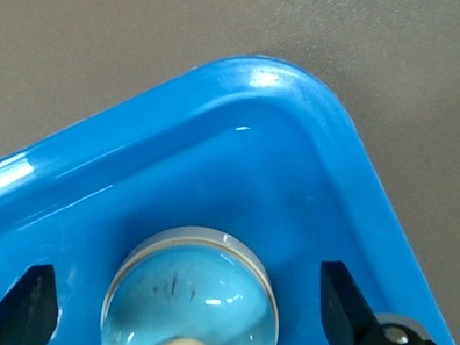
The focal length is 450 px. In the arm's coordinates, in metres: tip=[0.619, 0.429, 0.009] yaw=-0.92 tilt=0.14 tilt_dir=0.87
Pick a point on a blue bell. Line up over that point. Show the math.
Blue bell: pixel (189, 303)
Spot straight below the gripper: (188, 271)
Error right in the image: about 0.003 m
Error up in the image: about -0.001 m
Image right, in the arm's axes = (cos(yaw), sin(yaw)) = (cos(-0.92), sin(-0.92)) = (0.606, -0.796)
Image up, in the arm's axes = (-sin(yaw), cos(yaw)) = (0.796, 0.606)
Move = error right * image right + error up * image up = 0.003 * (0.606, -0.796) + (-0.001) * (0.796, 0.606) = (0.001, -0.003) m
Goal = tip + move = (0.619, 0.429) + (0.001, -0.003) = (0.620, 0.426) m
Length of the move = sqrt(0.001^2 + (-0.003)^2) = 0.003 m
Already lined up (within 0.02 m)? 0.003 < 0.02, so yes
